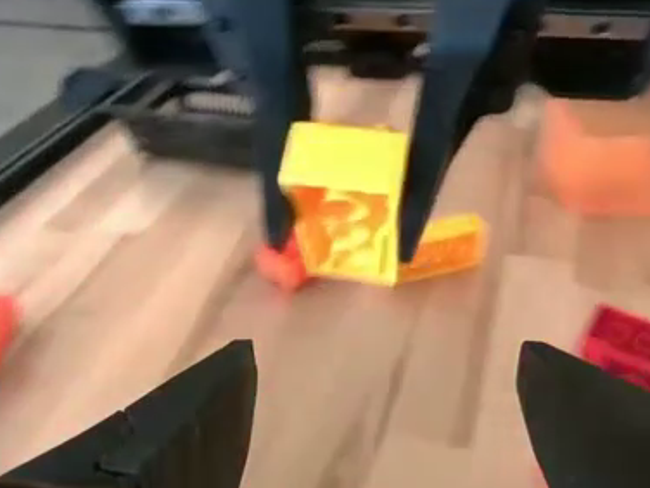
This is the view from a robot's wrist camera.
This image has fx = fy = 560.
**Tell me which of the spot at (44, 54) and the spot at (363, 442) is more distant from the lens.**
spot at (44, 54)

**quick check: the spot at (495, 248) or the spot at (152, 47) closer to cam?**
spot at (152, 47)

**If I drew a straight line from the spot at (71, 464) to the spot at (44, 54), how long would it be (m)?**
3.519

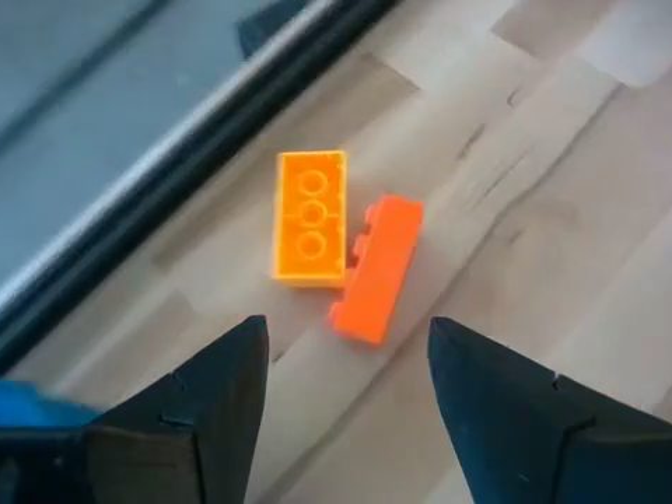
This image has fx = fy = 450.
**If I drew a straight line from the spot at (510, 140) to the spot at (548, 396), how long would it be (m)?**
0.200

